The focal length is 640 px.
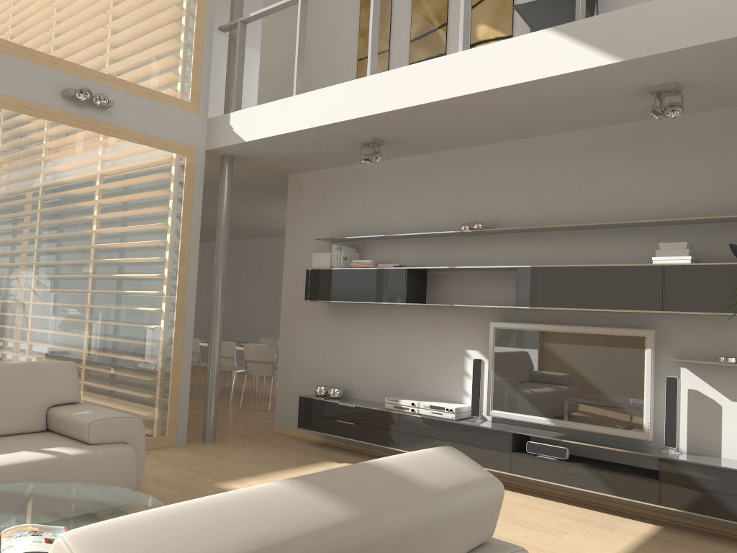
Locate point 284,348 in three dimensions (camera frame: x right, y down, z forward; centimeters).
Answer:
(-87, 75, 664)

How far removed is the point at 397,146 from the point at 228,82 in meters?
1.87

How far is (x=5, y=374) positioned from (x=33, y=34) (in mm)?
2593

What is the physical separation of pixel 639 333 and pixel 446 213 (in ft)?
6.21

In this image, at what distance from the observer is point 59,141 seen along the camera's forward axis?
4.91 metres

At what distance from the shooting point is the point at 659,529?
3.98 meters

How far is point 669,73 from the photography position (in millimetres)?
3643

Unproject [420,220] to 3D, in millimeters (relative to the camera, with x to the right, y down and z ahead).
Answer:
(462, -494, 5651)

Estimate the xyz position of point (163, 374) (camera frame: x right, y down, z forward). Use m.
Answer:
(-1.80, 0.86, 5.60)

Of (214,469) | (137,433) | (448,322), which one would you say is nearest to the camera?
(137,433)

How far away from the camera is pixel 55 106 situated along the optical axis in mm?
4892

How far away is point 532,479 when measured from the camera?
176 inches

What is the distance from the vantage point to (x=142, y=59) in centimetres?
545

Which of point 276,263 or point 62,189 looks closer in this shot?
point 62,189

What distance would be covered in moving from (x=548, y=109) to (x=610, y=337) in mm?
1622

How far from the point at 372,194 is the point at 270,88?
206cm

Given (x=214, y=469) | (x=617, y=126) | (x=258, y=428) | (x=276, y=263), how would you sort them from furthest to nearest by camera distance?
1. (x=276, y=263)
2. (x=258, y=428)
3. (x=214, y=469)
4. (x=617, y=126)

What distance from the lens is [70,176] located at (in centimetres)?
498

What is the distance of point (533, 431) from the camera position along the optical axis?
4.63m

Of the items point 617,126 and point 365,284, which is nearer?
point 617,126

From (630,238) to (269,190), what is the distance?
454 centimetres

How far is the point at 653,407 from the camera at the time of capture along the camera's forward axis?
4.29 metres

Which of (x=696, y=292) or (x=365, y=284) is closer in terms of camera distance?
(x=696, y=292)
